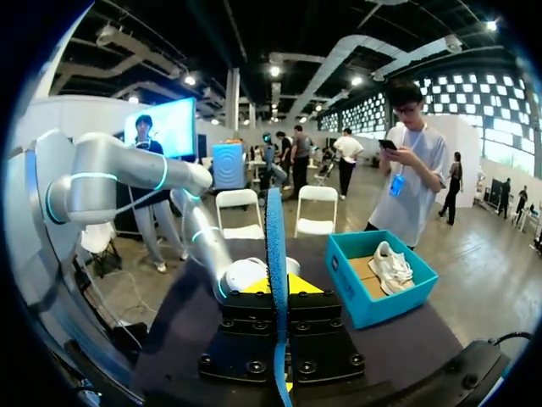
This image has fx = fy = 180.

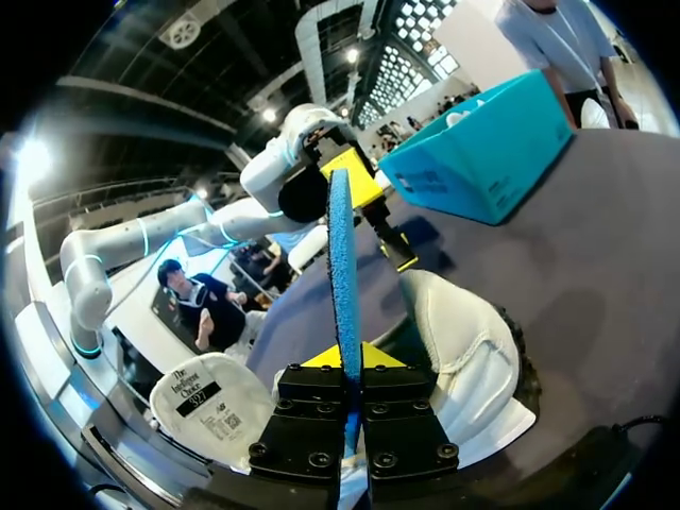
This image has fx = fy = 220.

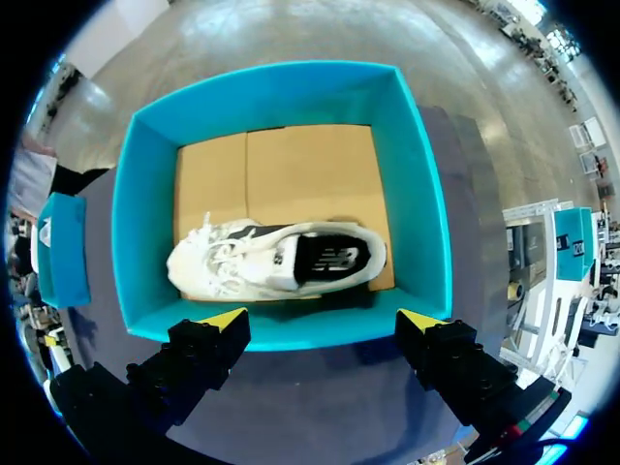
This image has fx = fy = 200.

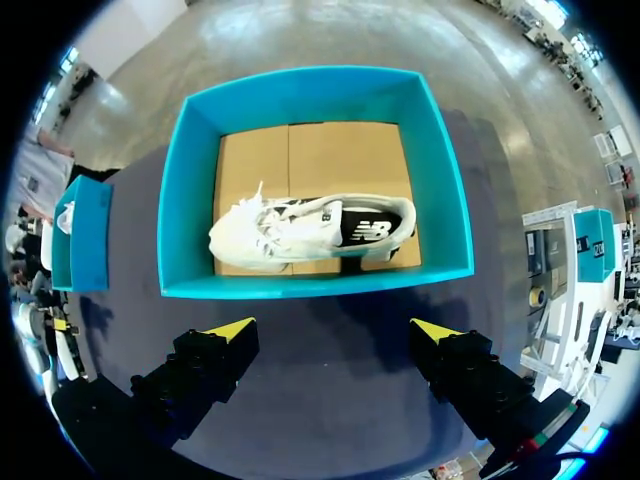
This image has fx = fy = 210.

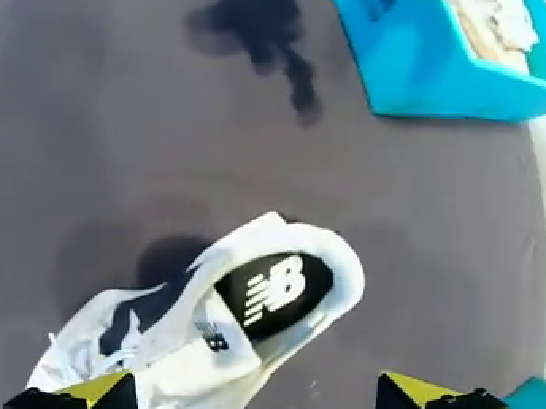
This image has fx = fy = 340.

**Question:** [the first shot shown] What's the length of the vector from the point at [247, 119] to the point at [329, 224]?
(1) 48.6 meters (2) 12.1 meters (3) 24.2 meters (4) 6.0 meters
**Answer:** 4

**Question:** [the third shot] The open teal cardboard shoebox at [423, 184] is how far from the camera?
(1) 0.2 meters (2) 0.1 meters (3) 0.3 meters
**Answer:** 1

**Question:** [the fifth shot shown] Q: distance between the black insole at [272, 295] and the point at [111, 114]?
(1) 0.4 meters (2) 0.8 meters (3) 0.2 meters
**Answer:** 3

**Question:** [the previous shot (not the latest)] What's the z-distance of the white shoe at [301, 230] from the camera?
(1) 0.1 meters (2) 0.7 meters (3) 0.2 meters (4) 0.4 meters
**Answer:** 3

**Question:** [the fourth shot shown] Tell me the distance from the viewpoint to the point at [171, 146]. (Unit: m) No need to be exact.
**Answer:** 0.2 meters

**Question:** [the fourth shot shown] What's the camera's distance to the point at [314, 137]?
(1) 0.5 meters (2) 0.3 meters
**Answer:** 2

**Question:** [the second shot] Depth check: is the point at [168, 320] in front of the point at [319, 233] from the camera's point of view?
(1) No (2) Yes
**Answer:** 1

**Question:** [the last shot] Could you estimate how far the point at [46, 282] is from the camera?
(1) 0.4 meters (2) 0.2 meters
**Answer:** 2

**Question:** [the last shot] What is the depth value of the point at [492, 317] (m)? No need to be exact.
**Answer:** 0.4 meters

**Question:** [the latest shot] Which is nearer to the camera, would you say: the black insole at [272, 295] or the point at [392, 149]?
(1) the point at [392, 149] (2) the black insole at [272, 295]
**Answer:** 2

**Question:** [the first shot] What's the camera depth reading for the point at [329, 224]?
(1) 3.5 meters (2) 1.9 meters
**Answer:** 2

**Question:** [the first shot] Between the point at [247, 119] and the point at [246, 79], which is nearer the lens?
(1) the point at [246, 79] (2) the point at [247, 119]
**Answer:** 1

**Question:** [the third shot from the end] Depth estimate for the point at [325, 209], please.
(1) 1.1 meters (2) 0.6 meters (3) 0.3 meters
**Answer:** 3

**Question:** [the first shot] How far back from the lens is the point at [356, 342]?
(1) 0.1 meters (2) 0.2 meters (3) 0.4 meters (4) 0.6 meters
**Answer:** 3

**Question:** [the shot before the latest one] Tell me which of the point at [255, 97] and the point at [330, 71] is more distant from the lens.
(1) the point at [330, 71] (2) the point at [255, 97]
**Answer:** 2

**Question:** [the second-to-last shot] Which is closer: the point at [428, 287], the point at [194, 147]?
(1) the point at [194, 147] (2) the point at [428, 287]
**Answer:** 1

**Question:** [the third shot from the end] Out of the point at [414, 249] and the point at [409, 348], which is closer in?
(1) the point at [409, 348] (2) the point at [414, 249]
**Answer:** 1

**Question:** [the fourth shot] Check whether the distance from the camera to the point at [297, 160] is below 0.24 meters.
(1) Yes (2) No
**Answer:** 2

